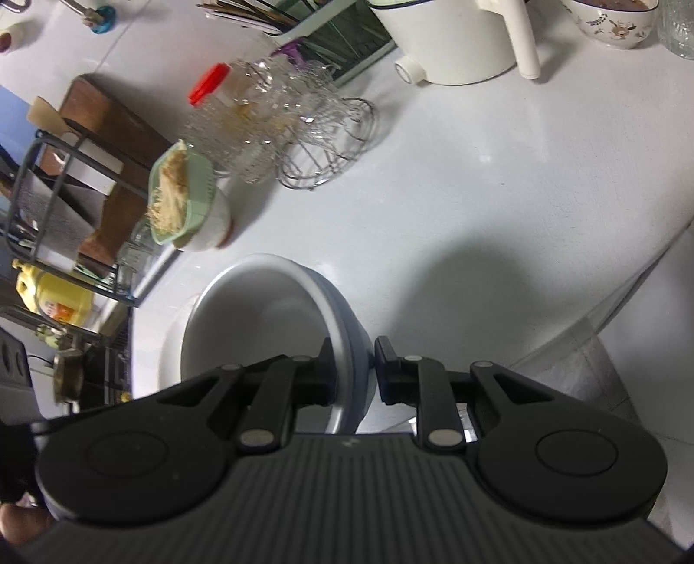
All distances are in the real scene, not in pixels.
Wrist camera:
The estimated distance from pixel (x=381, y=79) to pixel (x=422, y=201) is 250 mm.
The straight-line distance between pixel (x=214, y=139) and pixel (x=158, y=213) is 149 mm.
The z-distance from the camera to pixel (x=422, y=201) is 306 mm.
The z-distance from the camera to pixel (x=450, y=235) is 277 mm.
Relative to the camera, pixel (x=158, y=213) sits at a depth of 436 mm.
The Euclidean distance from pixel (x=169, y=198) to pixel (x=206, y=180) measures 59 mm.
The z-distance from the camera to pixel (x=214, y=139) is 410 mm.
